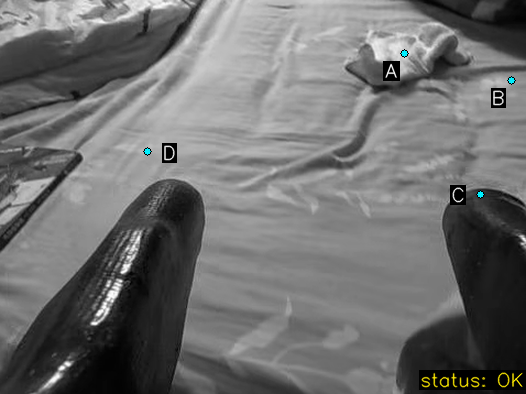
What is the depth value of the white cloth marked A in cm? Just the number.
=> 68.8
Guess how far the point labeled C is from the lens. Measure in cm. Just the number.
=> 9.4
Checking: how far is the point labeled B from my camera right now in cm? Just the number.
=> 63.2
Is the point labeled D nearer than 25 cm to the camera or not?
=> no
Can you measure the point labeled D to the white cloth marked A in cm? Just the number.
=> 42.0
